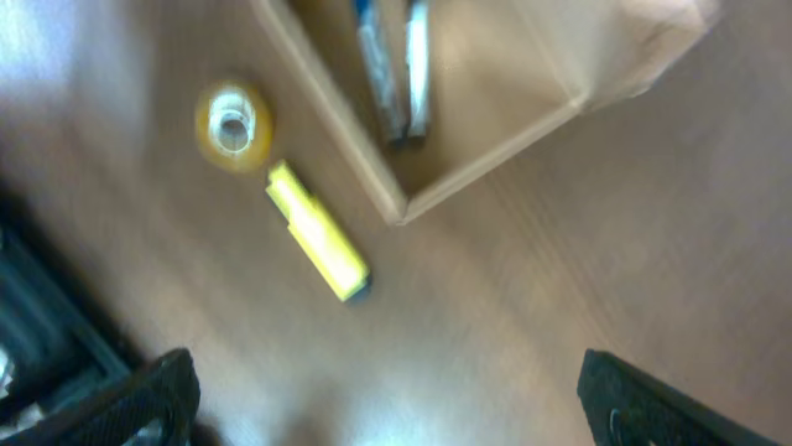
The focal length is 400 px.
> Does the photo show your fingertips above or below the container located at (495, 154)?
Below.
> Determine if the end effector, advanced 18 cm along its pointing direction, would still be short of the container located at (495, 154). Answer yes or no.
Yes.
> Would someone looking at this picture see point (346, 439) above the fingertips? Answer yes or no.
No.
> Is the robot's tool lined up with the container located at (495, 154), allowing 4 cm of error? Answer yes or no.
No.
